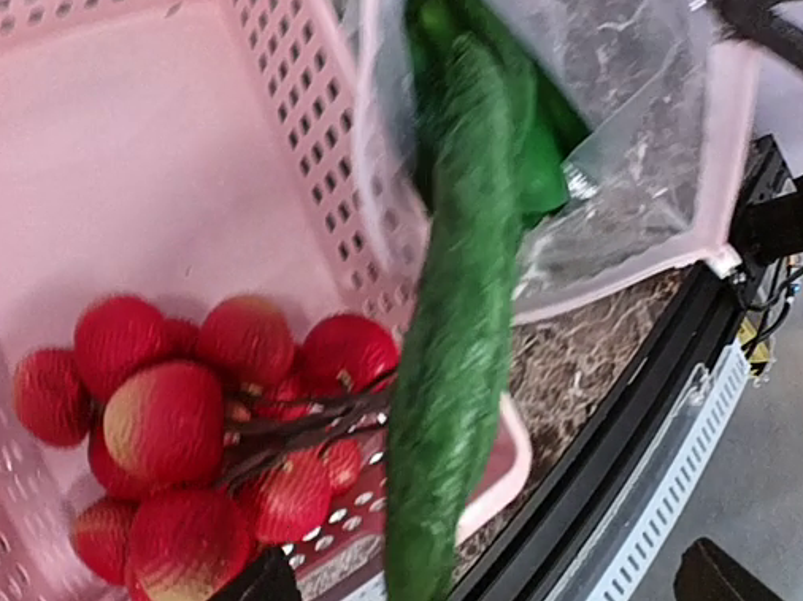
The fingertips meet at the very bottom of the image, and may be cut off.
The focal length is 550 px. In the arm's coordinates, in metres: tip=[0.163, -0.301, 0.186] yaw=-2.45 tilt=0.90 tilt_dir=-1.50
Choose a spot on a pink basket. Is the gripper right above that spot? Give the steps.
Pink basket: at (167, 73)
Where the gripper would land: (439, 560)
Error right in the image ≈ -0.076 m
Error up in the image ≈ 0.193 m
Image right, in the arm's axes = (cos(yaw), sin(yaw)) = (cos(-2.45), sin(-2.45)) = (-0.770, -0.638)
Image up, in the arm's axes = (-sin(yaw), cos(yaw)) = (0.638, -0.770)
Move = error right * image right + error up * image up = -0.076 * (-0.770, -0.638) + 0.193 * (0.638, -0.770) = (0.182, -0.100) m
Goal = tip + move = (0.163, -0.301) + (0.182, -0.100) = (0.345, -0.401) m
Length of the move = sqrt(0.182^2 + (-0.100)^2) = 0.208 m
Lined up (within 0.02 m)? 0.208 >= 0.02, so no
